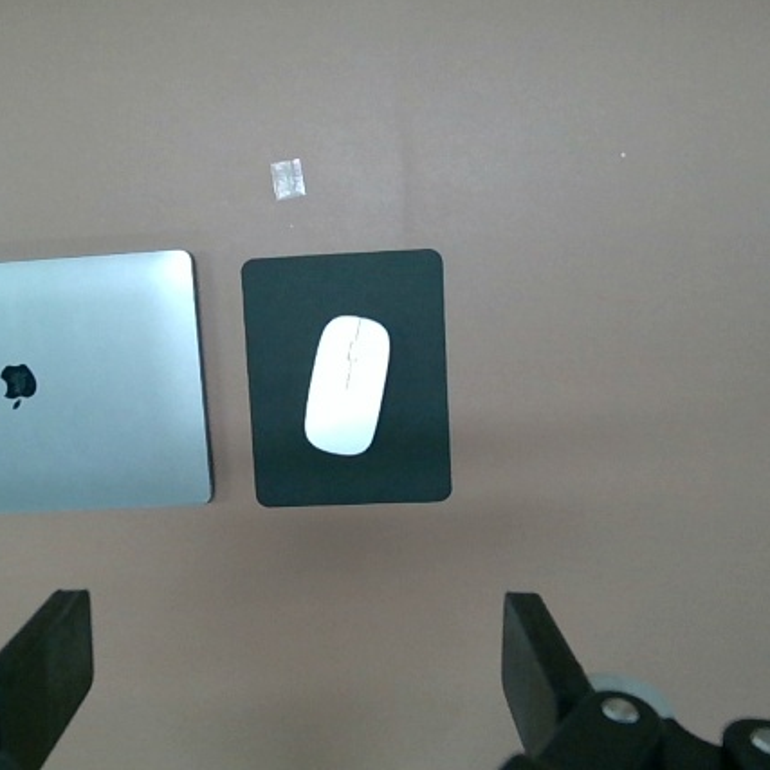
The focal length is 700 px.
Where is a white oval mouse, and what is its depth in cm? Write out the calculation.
Pixel: (348, 386)
Edges: (333, 454), (360, 317)
Size in the image = sqrt((360 - 333)**2 + (454 - 317)**2) = 140 px
True size ~ 11.3 cm
Distance from the camera = focal length * true size / size in the image = 700 * 11.3 / 140 = 56.5 cm
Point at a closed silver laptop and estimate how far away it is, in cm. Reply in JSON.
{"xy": [22, 379], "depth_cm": 58.3}
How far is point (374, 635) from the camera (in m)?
0.59
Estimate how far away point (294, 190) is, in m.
0.56
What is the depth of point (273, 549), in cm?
59.2
